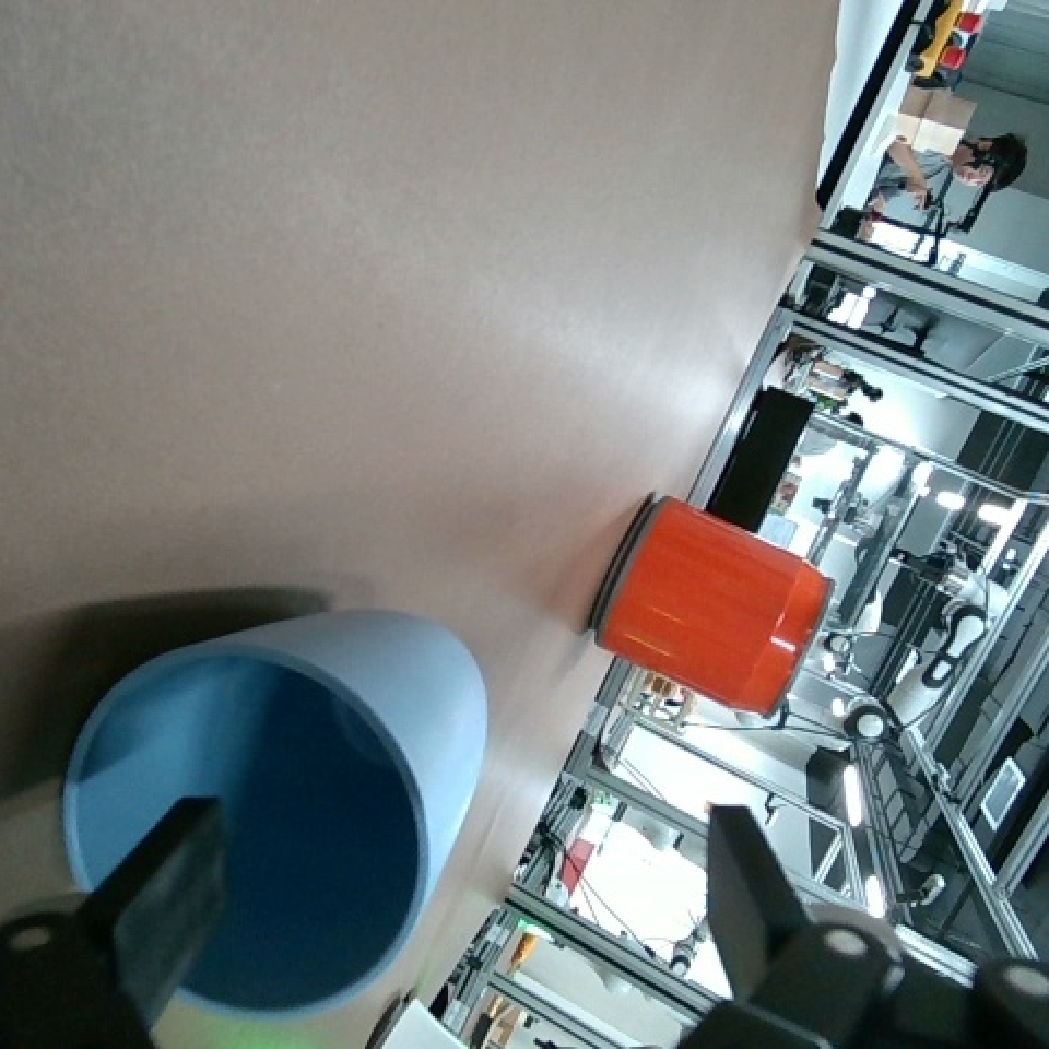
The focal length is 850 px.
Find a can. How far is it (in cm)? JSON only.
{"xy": [709, 602], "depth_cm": 83.3}
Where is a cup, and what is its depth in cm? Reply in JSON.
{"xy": [285, 820], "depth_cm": 23.3}
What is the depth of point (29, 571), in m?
0.142
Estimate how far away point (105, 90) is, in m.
0.117
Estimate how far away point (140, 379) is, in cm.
14.7
